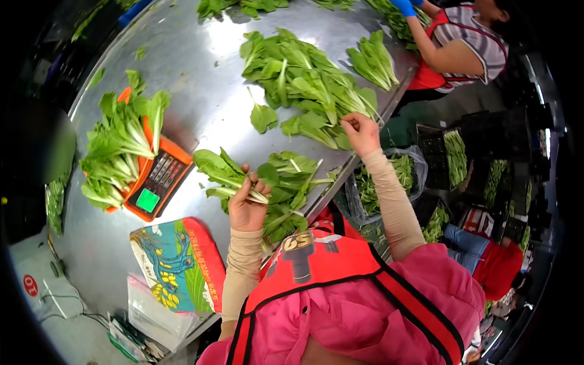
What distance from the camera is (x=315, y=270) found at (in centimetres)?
23.5

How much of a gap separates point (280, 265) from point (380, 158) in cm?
27.9

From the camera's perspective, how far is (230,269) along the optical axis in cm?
32.3

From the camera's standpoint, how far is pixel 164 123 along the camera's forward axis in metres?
0.447

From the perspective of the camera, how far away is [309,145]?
0.500 meters

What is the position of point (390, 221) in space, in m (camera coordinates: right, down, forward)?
(0.225, 0.089, 0.346)

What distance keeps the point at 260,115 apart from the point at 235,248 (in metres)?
0.324

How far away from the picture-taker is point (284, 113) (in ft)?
1.575

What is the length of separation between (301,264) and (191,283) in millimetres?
428

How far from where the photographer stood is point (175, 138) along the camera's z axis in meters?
0.458

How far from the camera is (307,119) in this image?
1.497 ft

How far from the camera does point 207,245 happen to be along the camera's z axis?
1.523 feet

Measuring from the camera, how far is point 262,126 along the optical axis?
0.469 metres

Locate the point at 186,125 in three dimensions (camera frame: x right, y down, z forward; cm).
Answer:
(-27.6, -15.2, 46.1)

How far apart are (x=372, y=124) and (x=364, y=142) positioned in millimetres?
44

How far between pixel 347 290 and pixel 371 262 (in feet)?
0.200

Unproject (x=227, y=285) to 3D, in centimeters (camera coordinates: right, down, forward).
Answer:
(-11.5, 21.2, 32.2)

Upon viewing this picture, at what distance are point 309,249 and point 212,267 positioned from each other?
341 millimetres
